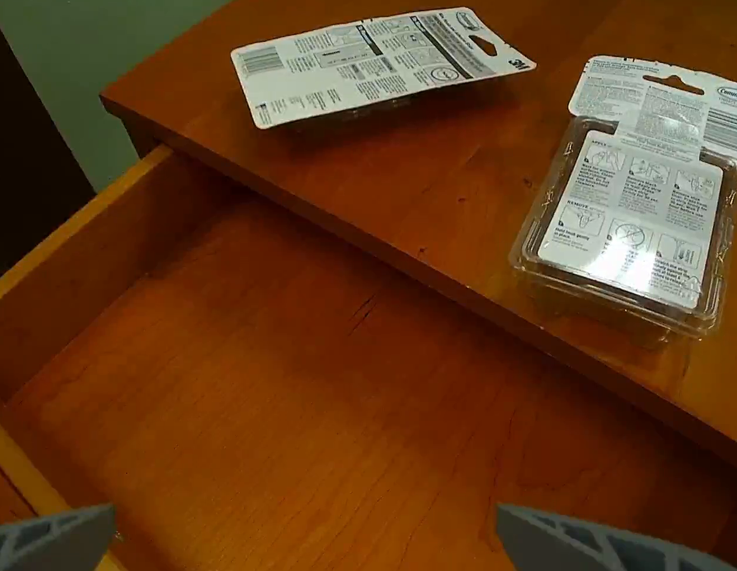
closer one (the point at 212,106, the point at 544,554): The point at 544,554.
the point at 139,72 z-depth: 42.2 centimeters.
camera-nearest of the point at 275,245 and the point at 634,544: The point at 634,544.
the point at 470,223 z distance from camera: 31.1 centimeters.
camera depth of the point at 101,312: 41.4 centimeters.
